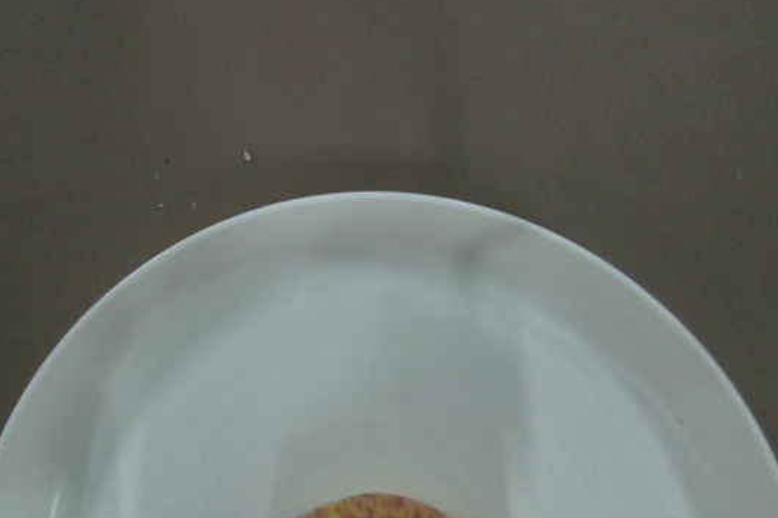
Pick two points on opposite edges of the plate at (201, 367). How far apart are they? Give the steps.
True size ≈ 15.6 cm
Edge pixels: (36, 375), (724, 375)
Apparent size = 724 - 36 = 688 px
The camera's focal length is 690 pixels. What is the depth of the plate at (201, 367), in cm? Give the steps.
Depth = focal length * true size / apparent size = 690 * 15.6 / 688 = 15.6 cm
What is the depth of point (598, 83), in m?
0.182
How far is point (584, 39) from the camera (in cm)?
18.4
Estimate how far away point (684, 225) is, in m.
0.176
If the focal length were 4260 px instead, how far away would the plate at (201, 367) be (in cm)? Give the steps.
Depth = focal length * true size / apparent size = 4260 * 15.6 / 688 = 96.6 cm
